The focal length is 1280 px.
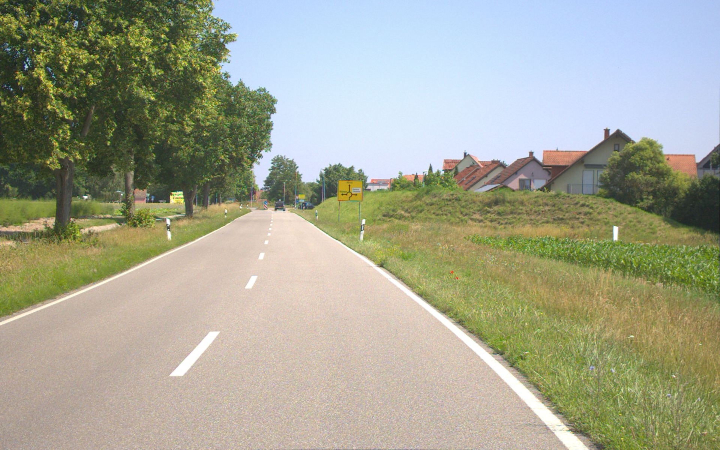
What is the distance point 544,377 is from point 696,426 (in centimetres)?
338

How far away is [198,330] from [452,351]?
3.73 metres

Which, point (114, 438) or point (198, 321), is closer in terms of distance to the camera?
point (114, 438)

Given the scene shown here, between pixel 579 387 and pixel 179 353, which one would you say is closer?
pixel 579 387

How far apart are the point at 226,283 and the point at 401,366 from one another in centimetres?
1305

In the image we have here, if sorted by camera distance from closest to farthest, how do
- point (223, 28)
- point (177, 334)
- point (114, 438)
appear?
1. point (114, 438)
2. point (177, 334)
3. point (223, 28)

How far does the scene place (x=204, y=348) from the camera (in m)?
13.6

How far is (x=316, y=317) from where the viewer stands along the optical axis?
681 inches

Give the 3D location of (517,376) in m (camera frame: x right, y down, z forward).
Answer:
(1.42, 1.37, 11.39)

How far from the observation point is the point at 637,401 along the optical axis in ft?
30.2

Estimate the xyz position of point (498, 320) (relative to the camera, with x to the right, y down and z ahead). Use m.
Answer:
(1.66, 1.17, 15.16)

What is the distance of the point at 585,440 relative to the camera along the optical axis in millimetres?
8271

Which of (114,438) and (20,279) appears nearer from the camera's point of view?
(114,438)

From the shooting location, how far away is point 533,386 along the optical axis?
10.8 meters

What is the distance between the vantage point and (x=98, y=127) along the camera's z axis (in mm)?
39229

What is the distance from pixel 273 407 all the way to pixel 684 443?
3.59 meters

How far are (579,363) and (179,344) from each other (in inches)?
192

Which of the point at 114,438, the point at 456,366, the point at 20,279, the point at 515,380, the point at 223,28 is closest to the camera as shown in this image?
the point at 114,438

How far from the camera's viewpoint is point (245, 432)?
8.65 m

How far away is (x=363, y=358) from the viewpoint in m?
12.8

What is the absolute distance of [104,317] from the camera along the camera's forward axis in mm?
17649

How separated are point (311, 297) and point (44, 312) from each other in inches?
171

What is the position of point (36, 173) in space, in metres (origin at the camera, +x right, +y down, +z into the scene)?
(-9.98, -1.46, 40.02)
